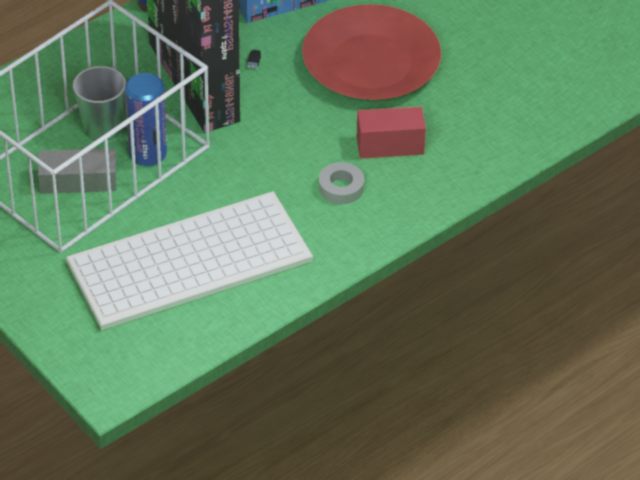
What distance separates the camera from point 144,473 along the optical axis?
147.86 inches

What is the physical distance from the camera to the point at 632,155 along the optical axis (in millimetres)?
4242

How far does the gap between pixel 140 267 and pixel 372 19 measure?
0.582 meters

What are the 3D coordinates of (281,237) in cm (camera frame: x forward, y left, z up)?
(322.5, 5.2, 0.3)

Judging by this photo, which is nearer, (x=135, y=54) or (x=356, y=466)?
(x=135, y=54)

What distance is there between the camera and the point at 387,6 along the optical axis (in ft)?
11.562

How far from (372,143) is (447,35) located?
27.9cm

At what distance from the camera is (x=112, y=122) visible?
131.25 inches

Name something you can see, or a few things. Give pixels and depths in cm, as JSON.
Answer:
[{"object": "block", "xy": [390, 132], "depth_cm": 331.3}]

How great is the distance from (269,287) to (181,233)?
0.144 meters

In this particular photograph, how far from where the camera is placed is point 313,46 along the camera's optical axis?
3.474m

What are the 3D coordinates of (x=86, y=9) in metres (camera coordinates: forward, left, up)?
(4.477, 0.434, 0.428)

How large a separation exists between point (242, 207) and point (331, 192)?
0.124m

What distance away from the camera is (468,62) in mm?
3481

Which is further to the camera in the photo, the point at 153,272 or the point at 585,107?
the point at 585,107

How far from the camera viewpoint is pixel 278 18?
3539 mm

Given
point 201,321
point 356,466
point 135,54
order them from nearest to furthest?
point 201,321
point 135,54
point 356,466

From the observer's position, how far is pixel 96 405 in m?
3.045
